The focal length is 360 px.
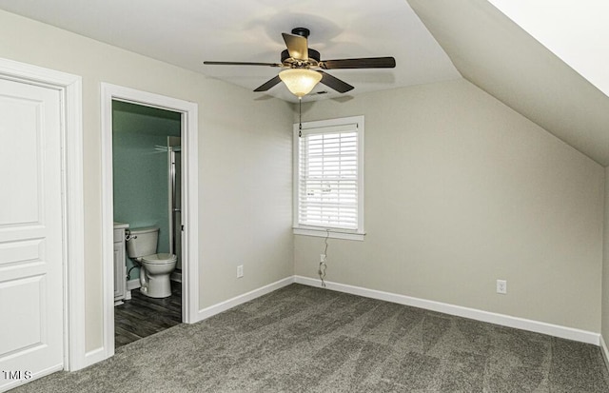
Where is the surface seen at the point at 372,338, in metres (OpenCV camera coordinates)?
(0.59, 1.24, 3.17)

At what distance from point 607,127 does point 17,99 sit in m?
3.49

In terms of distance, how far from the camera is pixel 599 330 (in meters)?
3.09

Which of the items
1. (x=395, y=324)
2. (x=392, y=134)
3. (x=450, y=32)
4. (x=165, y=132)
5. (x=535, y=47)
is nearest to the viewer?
(x=535, y=47)

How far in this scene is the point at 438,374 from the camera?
2.58 meters

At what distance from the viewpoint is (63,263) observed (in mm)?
2635

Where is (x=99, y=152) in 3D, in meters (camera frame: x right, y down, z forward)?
(-1.55, -0.33, 2.75)

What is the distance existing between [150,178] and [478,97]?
4127 millimetres

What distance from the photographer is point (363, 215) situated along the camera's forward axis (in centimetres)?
433

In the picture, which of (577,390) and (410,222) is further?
(410,222)

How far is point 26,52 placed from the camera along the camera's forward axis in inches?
93.4

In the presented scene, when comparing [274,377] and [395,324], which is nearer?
[274,377]

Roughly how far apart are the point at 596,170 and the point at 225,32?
10.6 ft

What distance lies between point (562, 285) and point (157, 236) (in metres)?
4.57

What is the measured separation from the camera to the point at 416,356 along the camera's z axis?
2.85m

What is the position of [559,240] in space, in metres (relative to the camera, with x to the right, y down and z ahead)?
(2.26, 0.39, 3.23)

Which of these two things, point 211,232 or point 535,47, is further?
point 211,232

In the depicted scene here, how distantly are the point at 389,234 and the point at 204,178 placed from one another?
2.13 metres

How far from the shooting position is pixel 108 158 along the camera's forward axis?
2.80 meters

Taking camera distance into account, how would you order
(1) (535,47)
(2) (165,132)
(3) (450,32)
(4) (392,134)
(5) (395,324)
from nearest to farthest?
(1) (535,47)
(3) (450,32)
(5) (395,324)
(4) (392,134)
(2) (165,132)

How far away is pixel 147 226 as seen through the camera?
4.89m

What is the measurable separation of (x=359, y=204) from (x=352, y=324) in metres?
1.45

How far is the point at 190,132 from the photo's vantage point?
3453mm
